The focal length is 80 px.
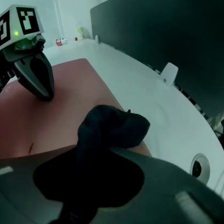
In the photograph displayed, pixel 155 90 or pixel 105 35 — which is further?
pixel 105 35

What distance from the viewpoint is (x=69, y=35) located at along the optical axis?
1.672ft

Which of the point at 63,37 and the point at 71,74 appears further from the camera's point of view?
the point at 63,37

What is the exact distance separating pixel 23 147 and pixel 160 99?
0.981 feet

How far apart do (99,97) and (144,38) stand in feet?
0.807

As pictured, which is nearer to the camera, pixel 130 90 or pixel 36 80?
pixel 36 80

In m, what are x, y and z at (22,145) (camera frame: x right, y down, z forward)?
(-0.157, 0.068, 0.091)

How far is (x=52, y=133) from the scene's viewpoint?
116mm

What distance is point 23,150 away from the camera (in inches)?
3.44

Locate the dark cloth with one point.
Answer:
[109, 126]

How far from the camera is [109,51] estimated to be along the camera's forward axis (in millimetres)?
351

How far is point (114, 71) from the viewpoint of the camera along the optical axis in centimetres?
23.4

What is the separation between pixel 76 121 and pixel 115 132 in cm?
7.0

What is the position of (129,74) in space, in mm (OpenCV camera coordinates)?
(53, -109, 233)

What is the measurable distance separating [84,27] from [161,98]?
89.4 cm

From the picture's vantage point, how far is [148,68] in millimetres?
265

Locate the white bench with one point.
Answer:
[146,97]

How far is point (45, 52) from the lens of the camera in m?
0.401

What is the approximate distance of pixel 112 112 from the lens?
0.123 metres
